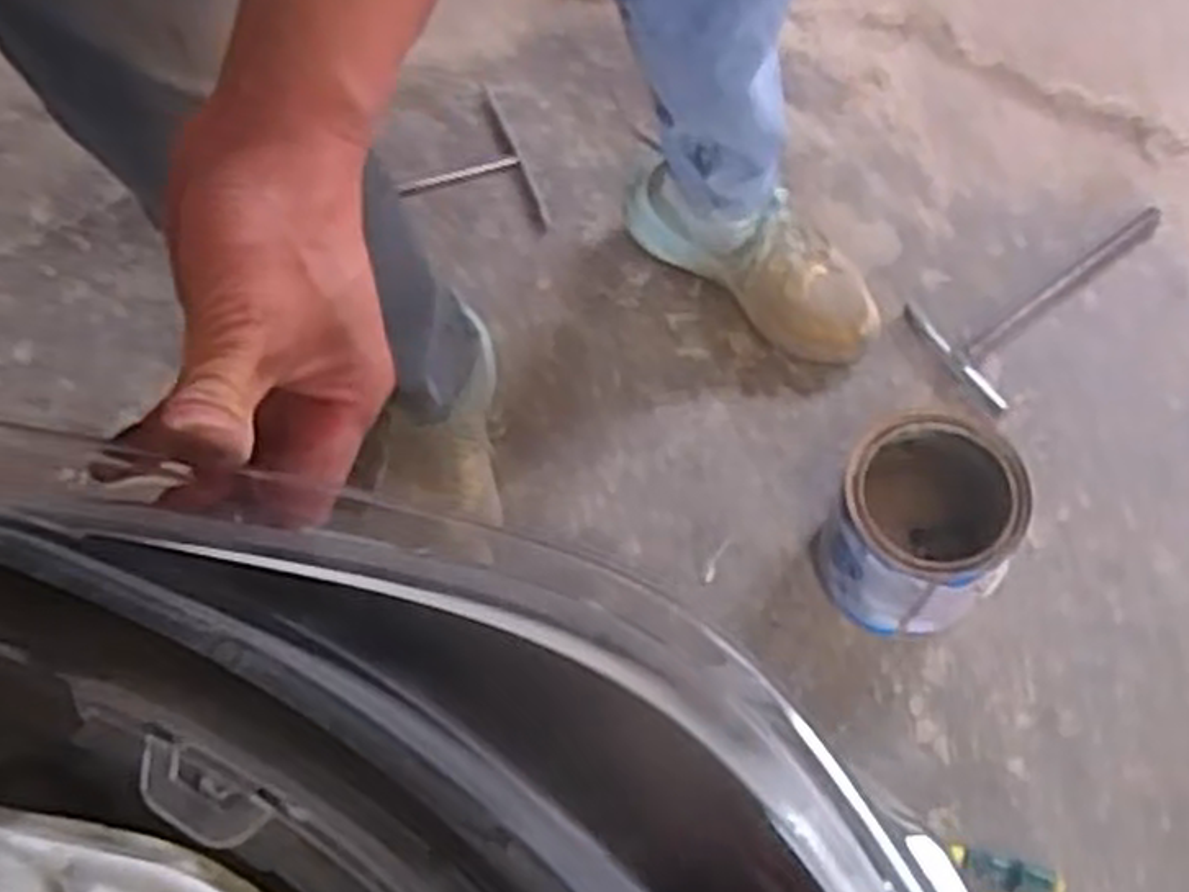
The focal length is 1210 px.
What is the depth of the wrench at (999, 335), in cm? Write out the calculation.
Opposite edges: (903, 324), (1163, 220)
Actual span parallel to the image plane ≈ 29.3 cm
Apparent span = √((1163 − 903)² + (324 − 220)²) = 280 px
Depth = focal length × actual span ÷ apparent span = 1210 × 29.3 ÷ 280 = 126.6 cm
